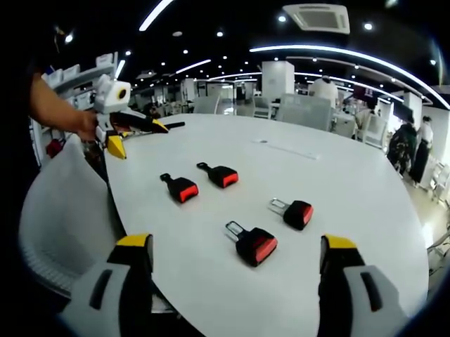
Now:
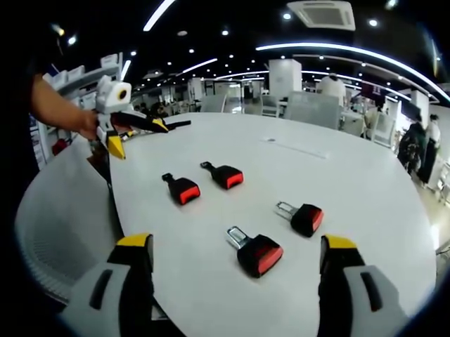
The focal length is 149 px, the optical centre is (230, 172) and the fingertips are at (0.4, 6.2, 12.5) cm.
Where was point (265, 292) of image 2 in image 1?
[262, 280]
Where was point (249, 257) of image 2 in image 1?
[247, 248]
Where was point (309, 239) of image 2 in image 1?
[301, 232]
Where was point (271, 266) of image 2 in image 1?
[267, 255]
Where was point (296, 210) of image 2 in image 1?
[288, 207]
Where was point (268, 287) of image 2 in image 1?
[265, 275]
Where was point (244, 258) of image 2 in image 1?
[242, 249]
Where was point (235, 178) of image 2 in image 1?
[231, 178]
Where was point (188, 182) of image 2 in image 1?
[186, 181]
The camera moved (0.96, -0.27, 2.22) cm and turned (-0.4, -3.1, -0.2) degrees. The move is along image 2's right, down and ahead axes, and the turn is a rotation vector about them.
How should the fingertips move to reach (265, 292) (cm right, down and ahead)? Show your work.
In image 1: (262, 280)
Lens distortion: too large to triangulate
Depth ≈ 13.5 cm
Right of the camera ≈ 4.3 cm
Down from the camera ≈ 14.8 cm
From the fingertips = (right, down, depth) − fingertips = (4.3, 14.8, 13.5) − (0.4, 6.2, 12.5) = (3.9, 8.6, 1.0) cm
Would closing now pinch that exact spot? no
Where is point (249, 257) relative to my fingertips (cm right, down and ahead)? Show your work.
In image 1: (247, 248)
Lens distortion: too large to triangulate
Depth ≈ 15.9 cm
Right of the camera ≈ 2.4 cm
Down from the camera ≈ 10.4 cm
From the fingertips = (right, down, depth) − fingertips = (2.4, 10.4, 15.9) − (0.4, 6.2, 12.5) = (2.0, 4.2, 3.4) cm
Would closing now pinch that exact spot? no
